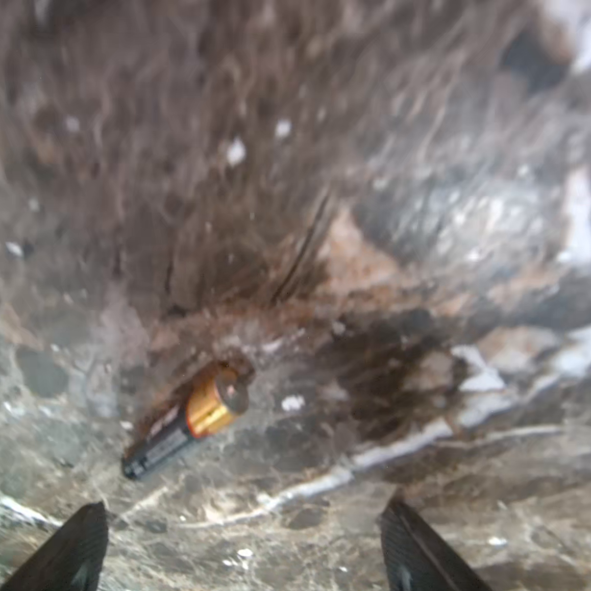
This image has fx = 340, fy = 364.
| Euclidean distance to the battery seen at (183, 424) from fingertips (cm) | 3 |
